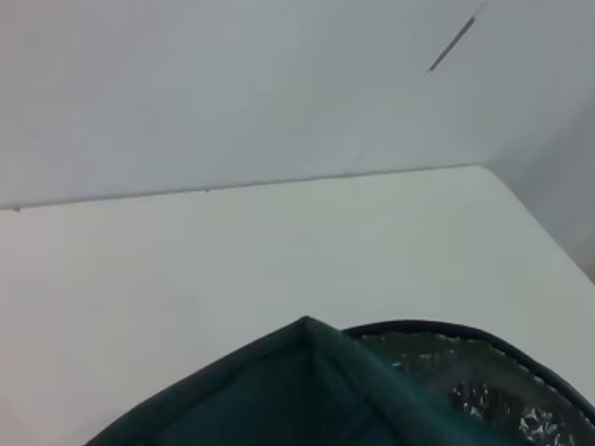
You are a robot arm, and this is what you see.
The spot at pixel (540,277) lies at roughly 77.7 cm from the camera.
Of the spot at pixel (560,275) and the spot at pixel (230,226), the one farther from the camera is the spot at pixel (560,275).
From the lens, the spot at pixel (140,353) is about 45.6 cm away.
